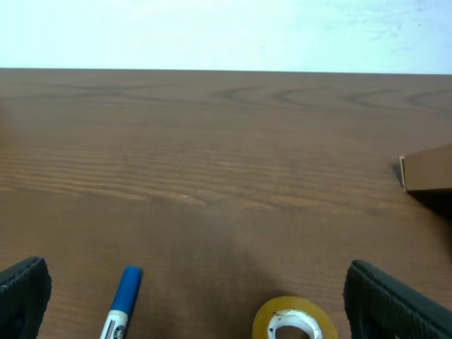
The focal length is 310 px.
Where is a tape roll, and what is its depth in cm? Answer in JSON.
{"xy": [292, 311], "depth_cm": 21.8}
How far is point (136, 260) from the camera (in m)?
0.277
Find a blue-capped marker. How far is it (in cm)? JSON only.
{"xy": [120, 313], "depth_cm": 22.5}
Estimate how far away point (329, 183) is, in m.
0.341
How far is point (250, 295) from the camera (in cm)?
24.8
